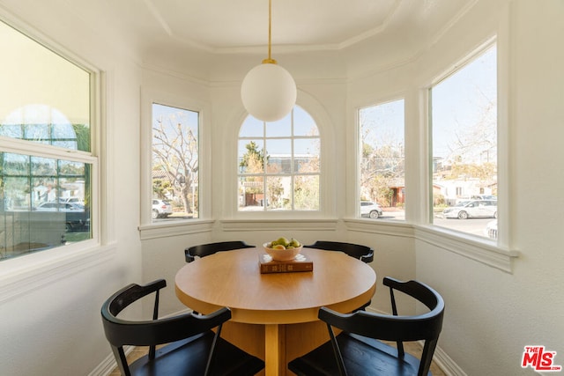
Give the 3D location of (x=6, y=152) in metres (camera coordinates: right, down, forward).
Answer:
(-1.32, -0.17, 1.28)

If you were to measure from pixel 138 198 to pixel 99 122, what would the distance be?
718 mm

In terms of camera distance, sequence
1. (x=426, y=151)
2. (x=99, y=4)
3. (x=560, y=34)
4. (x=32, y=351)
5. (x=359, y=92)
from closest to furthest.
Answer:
(x=560, y=34), (x=32, y=351), (x=99, y=4), (x=426, y=151), (x=359, y=92)

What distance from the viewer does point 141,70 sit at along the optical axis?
2.37 metres

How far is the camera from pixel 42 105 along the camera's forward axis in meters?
1.49

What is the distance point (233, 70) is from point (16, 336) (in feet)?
8.24

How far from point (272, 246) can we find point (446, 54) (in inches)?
71.7

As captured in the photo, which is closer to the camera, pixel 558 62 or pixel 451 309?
pixel 558 62

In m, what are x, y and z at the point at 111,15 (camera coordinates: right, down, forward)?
(-1.20, -1.22, 1.89)

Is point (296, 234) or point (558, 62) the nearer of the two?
point (558, 62)

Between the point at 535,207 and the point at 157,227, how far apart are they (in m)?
2.61

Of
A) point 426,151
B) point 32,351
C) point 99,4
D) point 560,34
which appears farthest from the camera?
point 426,151

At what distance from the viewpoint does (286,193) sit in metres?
2.86

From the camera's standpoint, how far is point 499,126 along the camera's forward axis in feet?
4.80

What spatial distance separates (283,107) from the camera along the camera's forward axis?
1.58 meters

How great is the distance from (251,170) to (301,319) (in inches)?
77.0

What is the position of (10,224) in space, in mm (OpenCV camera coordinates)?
(-1332, 177, 1310)

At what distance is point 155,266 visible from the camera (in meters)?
2.44

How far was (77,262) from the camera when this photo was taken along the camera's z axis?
5.38ft

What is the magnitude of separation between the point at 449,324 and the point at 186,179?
2.50 meters

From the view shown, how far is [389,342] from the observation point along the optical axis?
233 centimetres

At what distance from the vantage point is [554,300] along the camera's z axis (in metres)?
1.15

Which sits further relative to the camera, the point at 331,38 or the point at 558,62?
the point at 331,38
